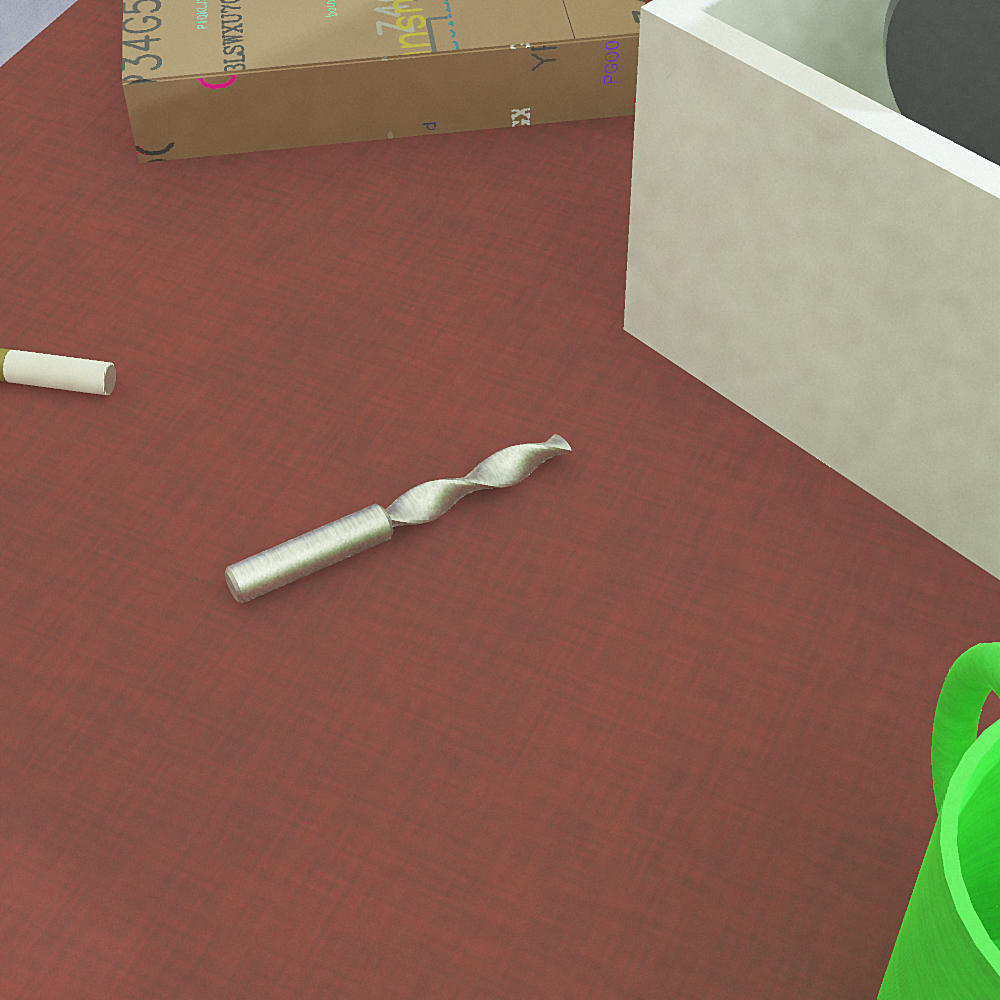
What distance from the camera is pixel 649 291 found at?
536 millimetres

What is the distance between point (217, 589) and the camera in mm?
486

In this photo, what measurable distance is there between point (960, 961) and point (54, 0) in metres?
1.832

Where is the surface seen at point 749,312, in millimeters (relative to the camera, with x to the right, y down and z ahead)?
(74, -56, 504)

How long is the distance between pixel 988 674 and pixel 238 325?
0.294m

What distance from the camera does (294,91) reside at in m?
0.609

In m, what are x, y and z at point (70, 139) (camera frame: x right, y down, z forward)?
(-0.161, -0.135, 0.632)

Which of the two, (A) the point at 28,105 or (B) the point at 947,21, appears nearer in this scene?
(B) the point at 947,21

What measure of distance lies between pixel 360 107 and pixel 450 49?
0.039 meters

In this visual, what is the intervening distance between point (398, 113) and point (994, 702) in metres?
0.309

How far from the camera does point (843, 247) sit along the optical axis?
0.459 metres

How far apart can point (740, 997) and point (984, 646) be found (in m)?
0.104

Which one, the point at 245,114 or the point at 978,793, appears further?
the point at 245,114

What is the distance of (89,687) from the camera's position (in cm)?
46.4

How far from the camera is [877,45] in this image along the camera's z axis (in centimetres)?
55.2

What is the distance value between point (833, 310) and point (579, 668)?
0.405ft

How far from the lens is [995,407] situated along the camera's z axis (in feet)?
1.472

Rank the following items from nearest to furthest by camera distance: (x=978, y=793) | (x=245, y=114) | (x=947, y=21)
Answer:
(x=978, y=793), (x=947, y=21), (x=245, y=114)

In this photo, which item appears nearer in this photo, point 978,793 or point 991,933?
point 978,793

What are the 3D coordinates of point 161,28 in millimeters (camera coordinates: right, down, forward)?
(-124, -173, 619)

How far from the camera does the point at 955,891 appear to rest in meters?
0.304

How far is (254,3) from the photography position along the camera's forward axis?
2.064 ft

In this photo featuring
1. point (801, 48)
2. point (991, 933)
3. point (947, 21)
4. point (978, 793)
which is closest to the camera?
point (978, 793)
